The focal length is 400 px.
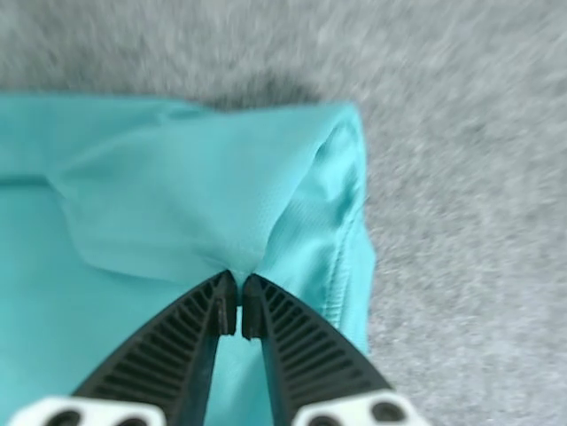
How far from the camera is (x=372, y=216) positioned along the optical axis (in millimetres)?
198

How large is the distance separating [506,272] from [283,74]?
146 mm

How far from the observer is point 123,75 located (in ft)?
0.663

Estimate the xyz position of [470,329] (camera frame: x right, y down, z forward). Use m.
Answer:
(0.094, 0.059, 0.197)

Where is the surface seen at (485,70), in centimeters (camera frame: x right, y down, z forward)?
(10.0, -6.6, 19.6)

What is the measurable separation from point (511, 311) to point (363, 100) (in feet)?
0.409

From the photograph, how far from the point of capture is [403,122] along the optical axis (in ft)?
0.647

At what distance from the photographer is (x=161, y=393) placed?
0.082 meters

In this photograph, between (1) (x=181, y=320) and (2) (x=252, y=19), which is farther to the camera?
(2) (x=252, y=19)

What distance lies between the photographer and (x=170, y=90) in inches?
7.91

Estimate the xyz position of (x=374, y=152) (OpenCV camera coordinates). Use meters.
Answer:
(0.047, -0.027, 0.198)

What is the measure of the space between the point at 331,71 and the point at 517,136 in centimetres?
9.5

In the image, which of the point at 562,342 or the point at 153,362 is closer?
the point at 153,362

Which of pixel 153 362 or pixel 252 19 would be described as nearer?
pixel 153 362

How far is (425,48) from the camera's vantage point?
0.197 metres

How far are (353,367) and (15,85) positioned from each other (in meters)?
0.213

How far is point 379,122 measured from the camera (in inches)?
7.78

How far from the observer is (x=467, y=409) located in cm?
19.7

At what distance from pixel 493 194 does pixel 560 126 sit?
1.81 inches

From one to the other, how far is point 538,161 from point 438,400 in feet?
0.411

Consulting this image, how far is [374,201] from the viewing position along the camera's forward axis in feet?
0.649
